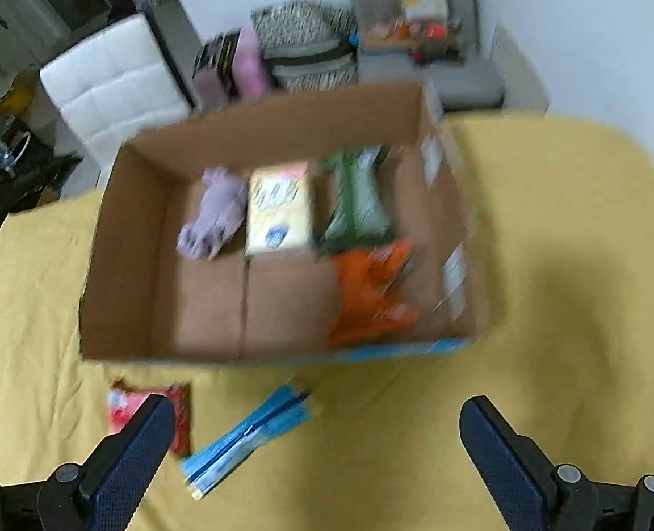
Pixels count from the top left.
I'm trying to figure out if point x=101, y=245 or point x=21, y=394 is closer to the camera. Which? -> Point x=101, y=245.
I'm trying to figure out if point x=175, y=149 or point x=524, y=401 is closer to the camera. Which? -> Point x=524, y=401.
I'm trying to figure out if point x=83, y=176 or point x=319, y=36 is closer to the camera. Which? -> Point x=319, y=36.
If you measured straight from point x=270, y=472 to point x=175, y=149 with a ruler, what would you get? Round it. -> Approx. 0.36 m.
